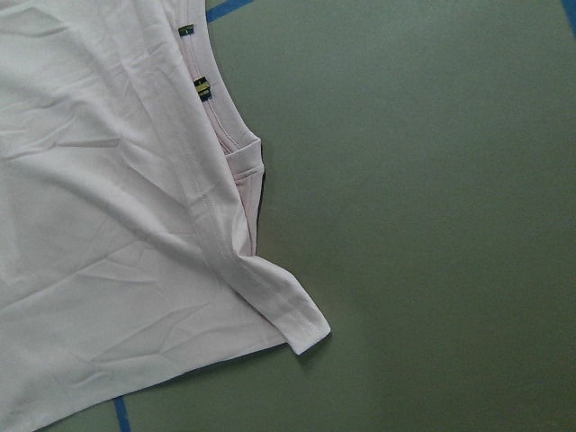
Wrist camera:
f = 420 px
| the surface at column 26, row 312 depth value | 361 mm. |
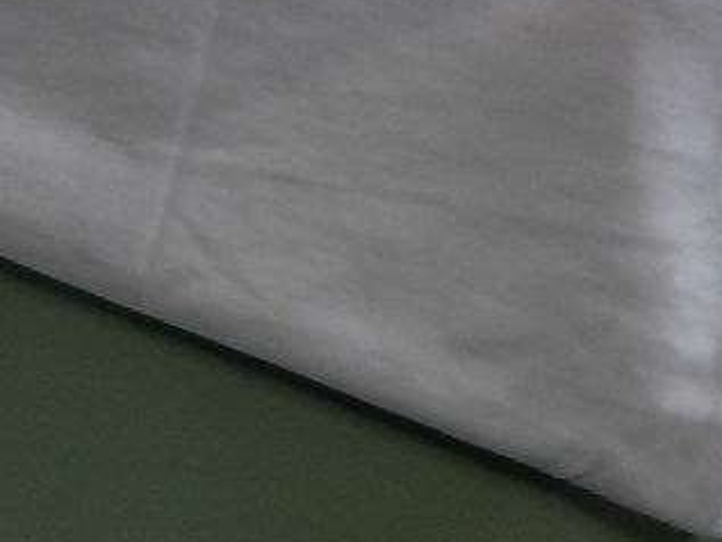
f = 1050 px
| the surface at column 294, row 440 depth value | 200 mm. |
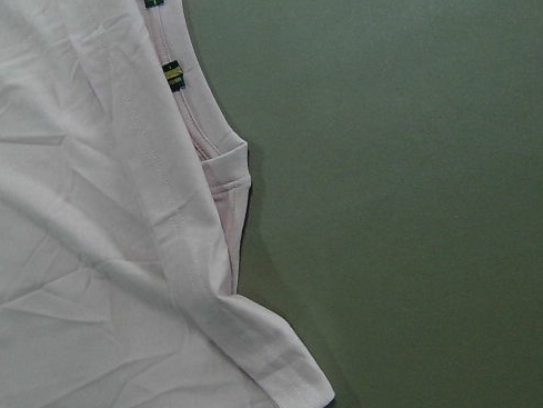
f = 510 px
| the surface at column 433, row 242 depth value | 267 mm. |
